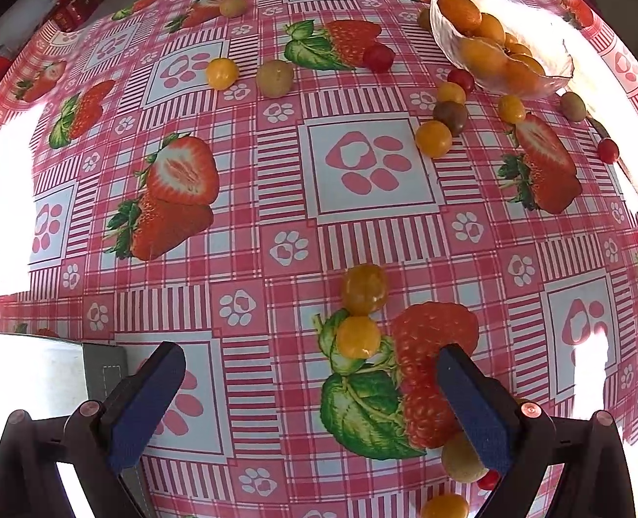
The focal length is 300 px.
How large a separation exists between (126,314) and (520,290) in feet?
0.744

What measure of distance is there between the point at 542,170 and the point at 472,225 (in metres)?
0.081

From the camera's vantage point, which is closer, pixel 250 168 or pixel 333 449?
pixel 333 449

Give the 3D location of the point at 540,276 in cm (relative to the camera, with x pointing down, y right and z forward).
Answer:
(1.1, 13.0, 14.2)

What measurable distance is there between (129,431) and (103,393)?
3.10 inches

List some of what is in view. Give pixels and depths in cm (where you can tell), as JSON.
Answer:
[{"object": "greenish fruit", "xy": [460, 459], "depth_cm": 10.5}, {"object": "pink strawberry-print cloth", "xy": [368, 167], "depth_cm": 16.5}, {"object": "clear glass bowl", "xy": [545, 36]}]

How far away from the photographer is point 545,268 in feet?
0.470

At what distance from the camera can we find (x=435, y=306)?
0.143 metres

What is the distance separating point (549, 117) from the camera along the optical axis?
0.173 meters

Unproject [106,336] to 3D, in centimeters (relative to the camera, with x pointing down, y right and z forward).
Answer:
(4.8, -12.9, 14.7)

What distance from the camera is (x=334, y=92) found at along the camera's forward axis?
0.596ft

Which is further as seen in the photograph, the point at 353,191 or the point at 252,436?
the point at 353,191

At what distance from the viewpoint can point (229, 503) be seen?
0.119 m

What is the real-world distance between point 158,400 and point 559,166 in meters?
0.267

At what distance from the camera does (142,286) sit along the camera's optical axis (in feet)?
0.500

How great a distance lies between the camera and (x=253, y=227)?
0.159 m

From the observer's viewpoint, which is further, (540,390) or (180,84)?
(180,84)

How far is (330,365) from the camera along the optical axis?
13.8 cm
